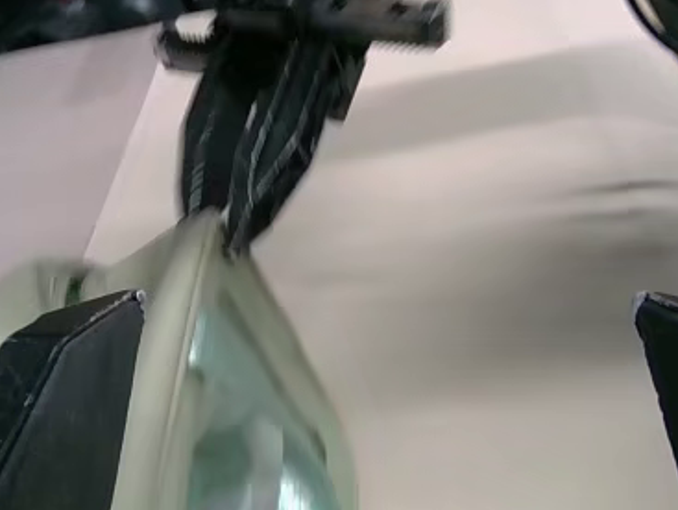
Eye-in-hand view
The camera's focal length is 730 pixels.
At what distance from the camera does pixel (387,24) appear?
21.3 cm.

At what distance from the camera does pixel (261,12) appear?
21.2 cm.

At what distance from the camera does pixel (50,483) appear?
6.9 cm.

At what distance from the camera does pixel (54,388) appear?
7.2 cm.

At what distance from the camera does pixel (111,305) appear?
9.2 cm.

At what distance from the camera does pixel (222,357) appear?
18.7 cm.

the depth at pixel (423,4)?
21.3 cm.

